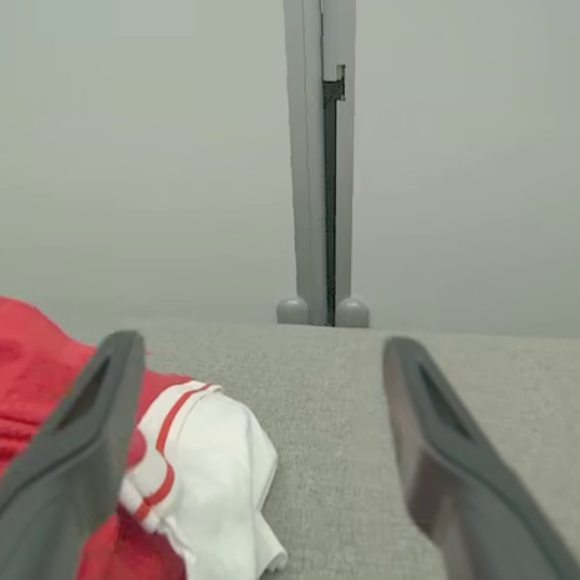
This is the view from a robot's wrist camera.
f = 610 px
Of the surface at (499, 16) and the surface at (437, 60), the surface at (437, 60) is lower.
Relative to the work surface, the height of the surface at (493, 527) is 14.6 cm.
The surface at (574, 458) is 0.0 cm above the work surface.
